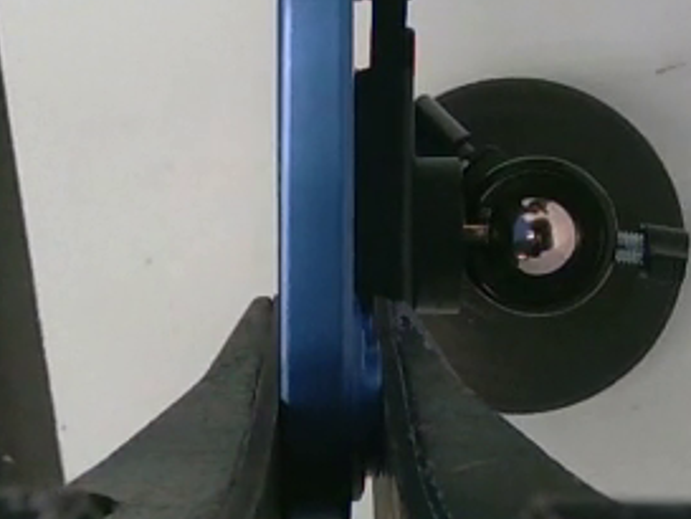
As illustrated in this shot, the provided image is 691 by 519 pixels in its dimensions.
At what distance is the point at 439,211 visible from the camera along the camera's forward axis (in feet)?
0.535

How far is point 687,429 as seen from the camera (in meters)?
0.331

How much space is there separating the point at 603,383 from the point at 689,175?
7.6 cm

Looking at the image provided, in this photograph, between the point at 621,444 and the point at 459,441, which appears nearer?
the point at 459,441

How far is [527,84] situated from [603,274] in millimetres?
169

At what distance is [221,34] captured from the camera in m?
0.356

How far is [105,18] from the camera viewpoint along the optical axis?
363 millimetres

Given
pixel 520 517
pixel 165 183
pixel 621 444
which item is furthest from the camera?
pixel 165 183

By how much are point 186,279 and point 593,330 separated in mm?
142

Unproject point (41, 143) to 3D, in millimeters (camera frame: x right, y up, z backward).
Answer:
(-112, 43, -364)

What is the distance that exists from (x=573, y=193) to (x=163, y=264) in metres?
0.214

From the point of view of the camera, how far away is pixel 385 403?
103 mm

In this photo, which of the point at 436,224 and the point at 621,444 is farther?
the point at 621,444

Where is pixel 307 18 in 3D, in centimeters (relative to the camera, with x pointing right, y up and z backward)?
(-0.4, 2.5, -10.3)

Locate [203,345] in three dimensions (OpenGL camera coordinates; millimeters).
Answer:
(-50, -30, -354)

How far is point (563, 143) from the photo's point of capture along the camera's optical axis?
32.5 centimetres

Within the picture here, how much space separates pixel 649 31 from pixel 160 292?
19.4 centimetres

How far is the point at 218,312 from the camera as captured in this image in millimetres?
354

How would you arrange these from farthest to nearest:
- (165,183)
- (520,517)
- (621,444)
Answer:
(165,183)
(621,444)
(520,517)

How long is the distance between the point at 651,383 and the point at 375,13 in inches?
8.60

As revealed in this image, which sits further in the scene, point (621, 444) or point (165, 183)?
point (165, 183)

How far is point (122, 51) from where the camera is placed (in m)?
0.361

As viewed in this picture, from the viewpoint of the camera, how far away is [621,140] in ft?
1.066
